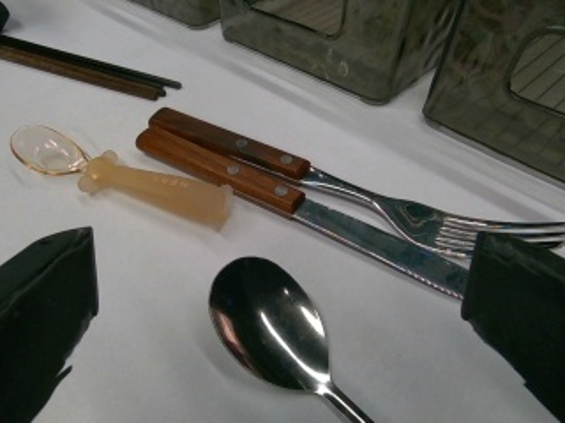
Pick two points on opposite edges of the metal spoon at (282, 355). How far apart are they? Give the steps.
Real size ~ 2.9 cm
Opposite edges: (256, 374), (323, 326)
Size in pixels = sqrt((323 - 256)**2 + (374 - 326)**2) = 82 px
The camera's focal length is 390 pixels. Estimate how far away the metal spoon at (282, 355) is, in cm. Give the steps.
Distance = focal length * real size / size in pixels = 390 * 2.9 / 82 = 13.8 cm
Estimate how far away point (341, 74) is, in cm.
23.3
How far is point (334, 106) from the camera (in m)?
0.230
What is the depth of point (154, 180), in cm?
18.3
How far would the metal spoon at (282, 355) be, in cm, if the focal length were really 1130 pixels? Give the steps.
Distance = focal length * real size / size in pixels = 1130 * 2.9 / 82 = 40.0 cm
